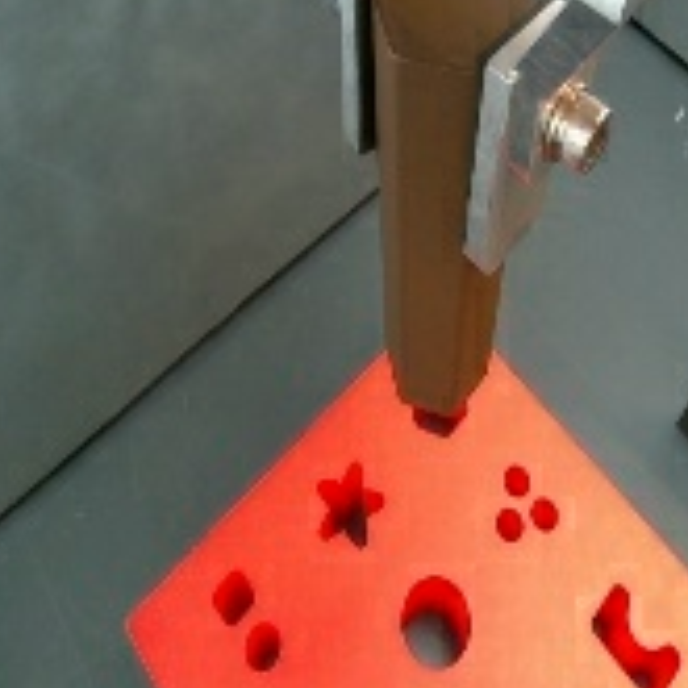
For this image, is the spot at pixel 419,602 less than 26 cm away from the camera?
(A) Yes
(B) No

(B) No

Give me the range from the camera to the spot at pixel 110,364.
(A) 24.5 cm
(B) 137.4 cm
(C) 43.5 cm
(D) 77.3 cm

(C) 43.5 cm

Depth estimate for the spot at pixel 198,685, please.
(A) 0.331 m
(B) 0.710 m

(A) 0.331 m

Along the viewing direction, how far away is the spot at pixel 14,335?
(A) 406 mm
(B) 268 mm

(A) 406 mm

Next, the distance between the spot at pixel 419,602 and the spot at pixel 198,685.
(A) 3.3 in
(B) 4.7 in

(B) 4.7 in

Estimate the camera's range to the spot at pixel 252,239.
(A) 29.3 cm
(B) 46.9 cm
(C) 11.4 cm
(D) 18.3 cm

(B) 46.9 cm

